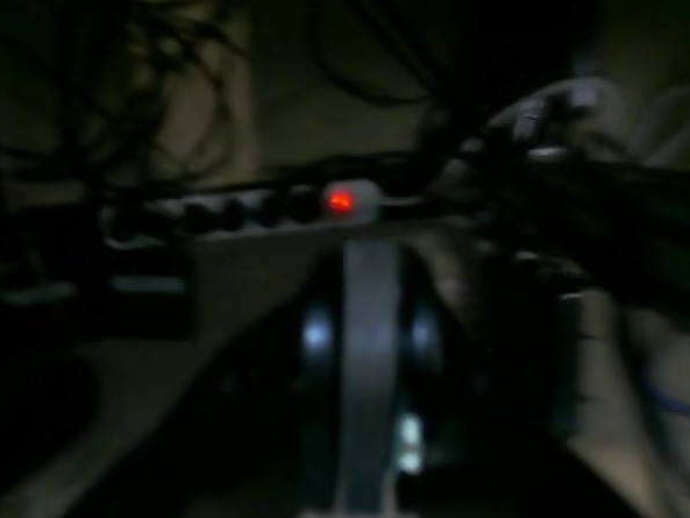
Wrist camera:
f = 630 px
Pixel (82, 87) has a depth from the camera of 16.8 in.
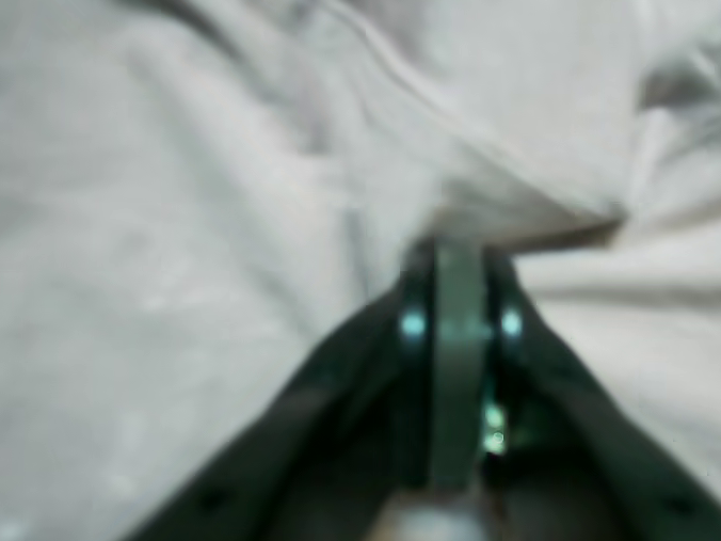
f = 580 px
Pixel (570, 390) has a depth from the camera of 3.1 in.
